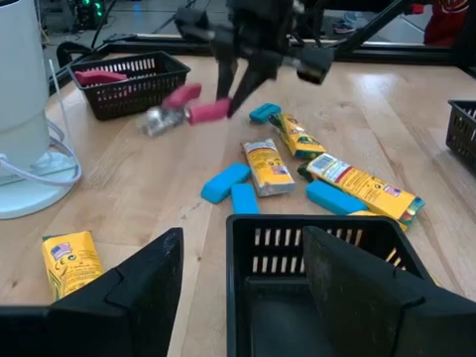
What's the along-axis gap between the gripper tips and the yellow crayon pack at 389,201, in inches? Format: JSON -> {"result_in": 6.8}
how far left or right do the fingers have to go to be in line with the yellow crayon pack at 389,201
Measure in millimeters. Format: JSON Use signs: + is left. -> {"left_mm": -152}
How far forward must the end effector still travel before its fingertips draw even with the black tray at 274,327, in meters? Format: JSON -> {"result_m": 0.073}
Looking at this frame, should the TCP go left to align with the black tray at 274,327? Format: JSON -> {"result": false}
